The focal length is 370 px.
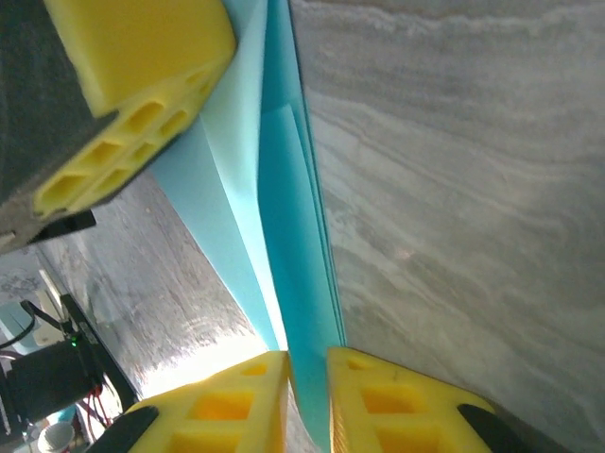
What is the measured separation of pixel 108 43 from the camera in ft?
0.226

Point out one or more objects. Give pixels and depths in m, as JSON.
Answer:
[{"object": "paper", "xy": [288, 189], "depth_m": 0.091}]

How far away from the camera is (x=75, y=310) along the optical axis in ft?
1.316

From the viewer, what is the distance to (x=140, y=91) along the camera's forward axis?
7.2cm

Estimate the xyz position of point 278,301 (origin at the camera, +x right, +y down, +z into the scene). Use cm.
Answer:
(-0.7, 2.1, 10.6)

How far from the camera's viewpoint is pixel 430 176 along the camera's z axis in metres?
0.064

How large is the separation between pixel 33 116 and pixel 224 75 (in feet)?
0.145

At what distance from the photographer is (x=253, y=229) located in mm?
106

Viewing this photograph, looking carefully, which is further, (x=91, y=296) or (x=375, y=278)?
(x=91, y=296)

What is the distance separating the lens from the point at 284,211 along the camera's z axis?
0.309ft

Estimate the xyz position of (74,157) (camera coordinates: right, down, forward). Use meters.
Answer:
(-0.047, -0.014, 0.075)

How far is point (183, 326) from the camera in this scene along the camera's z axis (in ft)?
0.564

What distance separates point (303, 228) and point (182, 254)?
0.263 ft

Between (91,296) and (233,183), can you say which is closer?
(233,183)

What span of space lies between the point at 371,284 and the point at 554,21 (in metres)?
0.054

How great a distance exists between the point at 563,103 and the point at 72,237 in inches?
14.54

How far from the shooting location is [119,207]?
201 mm

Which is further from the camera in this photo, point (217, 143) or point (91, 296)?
point (91, 296)
